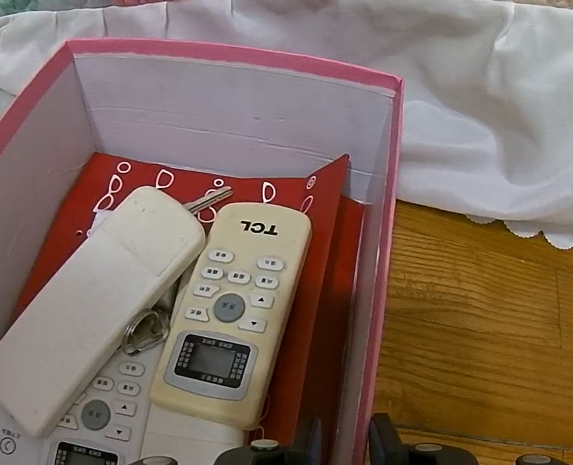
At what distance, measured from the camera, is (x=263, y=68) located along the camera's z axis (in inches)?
10.87

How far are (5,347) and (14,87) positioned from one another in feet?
0.825

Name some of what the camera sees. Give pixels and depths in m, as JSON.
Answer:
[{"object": "face-down white remote", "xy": [94, 308], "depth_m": 0.242}, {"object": "TCL remote", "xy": [232, 320], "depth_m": 0.245}, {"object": "red card", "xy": [325, 281], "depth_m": 0.265}, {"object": "pink box", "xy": [232, 56], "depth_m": 0.273}, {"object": "white bed skirt", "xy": [543, 136], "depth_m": 0.276}]

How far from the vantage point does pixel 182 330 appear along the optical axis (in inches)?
9.65

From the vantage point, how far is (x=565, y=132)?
0.269 metres

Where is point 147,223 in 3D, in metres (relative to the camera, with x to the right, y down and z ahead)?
(-0.076, -0.007, 0.264)

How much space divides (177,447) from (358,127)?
20.8cm

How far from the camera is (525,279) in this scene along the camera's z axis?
330 mm

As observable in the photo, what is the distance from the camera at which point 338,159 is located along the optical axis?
313 mm

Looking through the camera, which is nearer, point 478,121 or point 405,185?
point 478,121

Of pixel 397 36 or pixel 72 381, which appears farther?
pixel 397 36

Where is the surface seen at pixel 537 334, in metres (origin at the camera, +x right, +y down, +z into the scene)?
(0.174, 0.067, 0.304)

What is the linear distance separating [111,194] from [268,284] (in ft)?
0.476

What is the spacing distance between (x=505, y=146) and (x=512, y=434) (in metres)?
0.190

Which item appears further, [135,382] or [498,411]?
[498,411]

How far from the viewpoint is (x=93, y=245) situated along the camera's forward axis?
0.843 ft

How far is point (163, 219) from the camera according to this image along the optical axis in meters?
0.266

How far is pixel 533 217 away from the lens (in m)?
0.314
